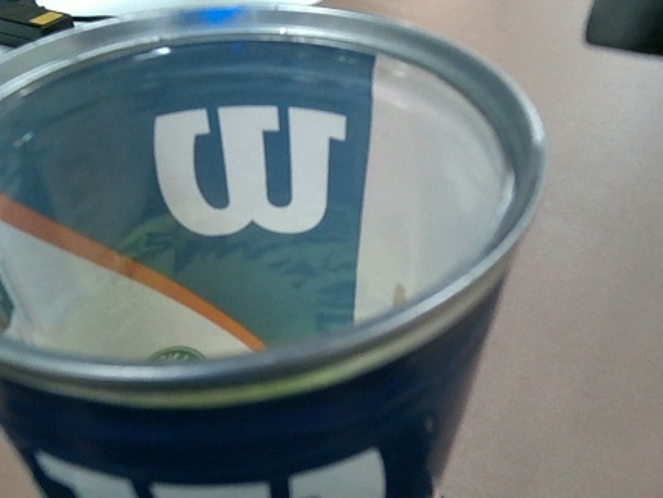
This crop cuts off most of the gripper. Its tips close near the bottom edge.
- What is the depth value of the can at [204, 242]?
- Around 15.6 cm
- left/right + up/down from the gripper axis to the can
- Left by 1.4 cm, up by 6.9 cm
